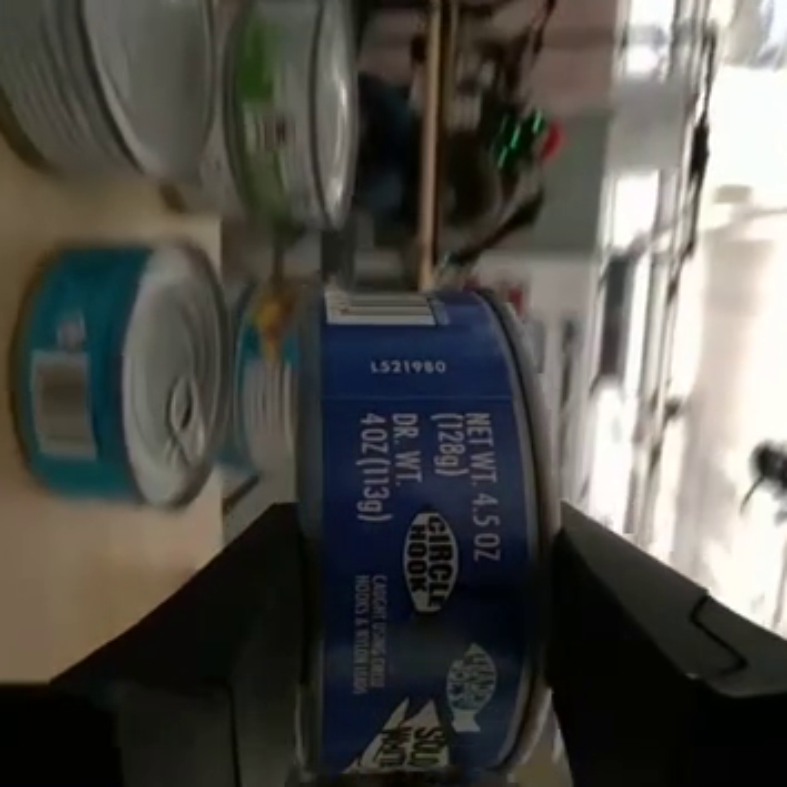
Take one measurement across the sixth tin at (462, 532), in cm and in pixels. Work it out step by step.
Actual size ≈ 3.1 cm
Endpoints: (307, 532), (550, 532)
Size in pixels = 550 − 307 = 243 px
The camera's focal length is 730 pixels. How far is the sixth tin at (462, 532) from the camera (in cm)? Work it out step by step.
Distance from the camera = focal length × actual size ÷ size in pixels = 730 × 3.1 ÷ 243 = 9.3 cm
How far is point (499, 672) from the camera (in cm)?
9.7
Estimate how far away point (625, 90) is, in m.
3.17
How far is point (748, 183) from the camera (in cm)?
318.2
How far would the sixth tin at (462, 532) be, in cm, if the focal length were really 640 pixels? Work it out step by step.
Distance from the camera = focal length × actual size ÷ size in pixels = 640 × 3.1 ÷ 243 = 8.2 cm
